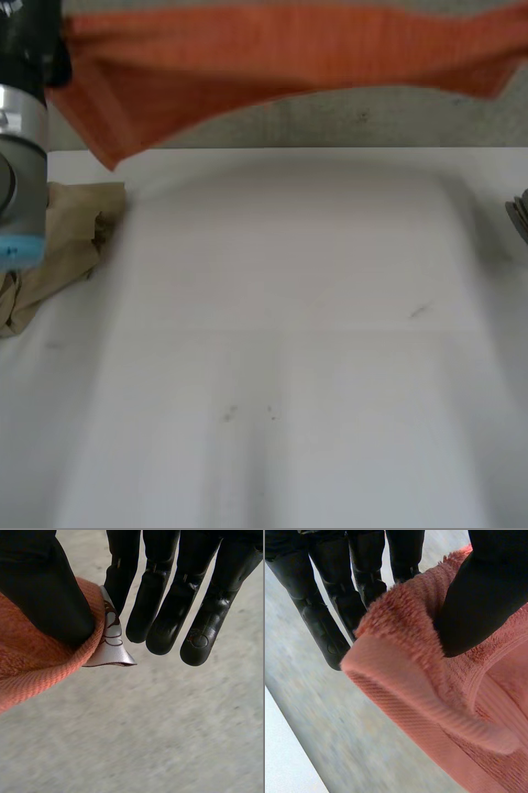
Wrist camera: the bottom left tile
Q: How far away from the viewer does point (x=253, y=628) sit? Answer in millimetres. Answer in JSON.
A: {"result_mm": 713}
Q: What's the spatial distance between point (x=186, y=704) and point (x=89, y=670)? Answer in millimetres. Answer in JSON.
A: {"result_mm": 295}
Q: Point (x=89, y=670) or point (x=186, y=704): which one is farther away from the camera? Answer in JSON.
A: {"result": "point (x=186, y=704)"}
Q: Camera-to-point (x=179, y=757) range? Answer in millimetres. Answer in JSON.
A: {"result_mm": 615}
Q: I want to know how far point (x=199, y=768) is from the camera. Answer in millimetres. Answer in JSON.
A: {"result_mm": 635}
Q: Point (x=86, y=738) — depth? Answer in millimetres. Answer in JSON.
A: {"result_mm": 532}
